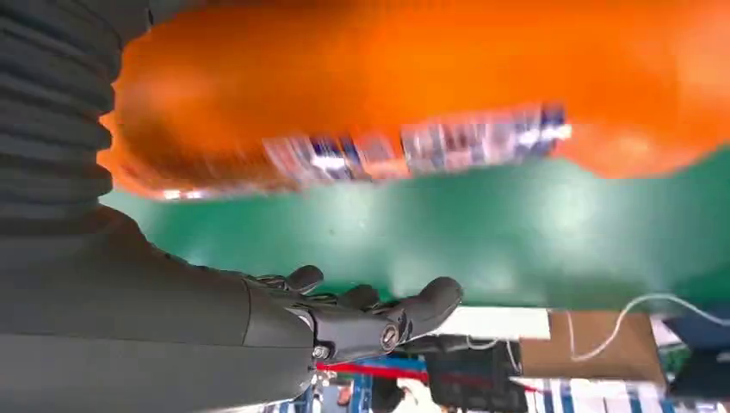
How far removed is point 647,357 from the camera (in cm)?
56.6

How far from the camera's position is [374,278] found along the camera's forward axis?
0.53m

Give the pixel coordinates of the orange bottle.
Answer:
(414, 95)

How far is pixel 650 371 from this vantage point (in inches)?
22.03

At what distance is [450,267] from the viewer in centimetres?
46.1
